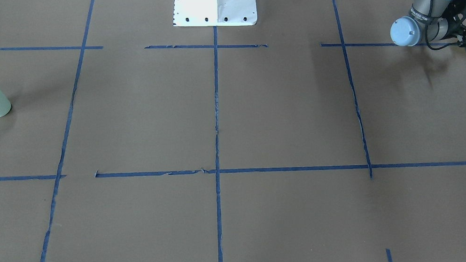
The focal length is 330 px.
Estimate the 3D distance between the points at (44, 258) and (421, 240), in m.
0.877
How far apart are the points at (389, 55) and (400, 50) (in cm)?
4.6
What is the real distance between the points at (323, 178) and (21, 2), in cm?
106.3
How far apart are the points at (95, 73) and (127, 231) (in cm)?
46.1
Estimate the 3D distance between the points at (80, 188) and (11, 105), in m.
0.314
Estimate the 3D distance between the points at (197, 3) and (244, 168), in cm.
56.8
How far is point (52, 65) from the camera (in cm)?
94.7
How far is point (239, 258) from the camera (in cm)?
75.1
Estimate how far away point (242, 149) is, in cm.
86.1
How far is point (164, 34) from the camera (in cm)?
100.9
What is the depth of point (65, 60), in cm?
95.6
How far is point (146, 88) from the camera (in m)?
0.925
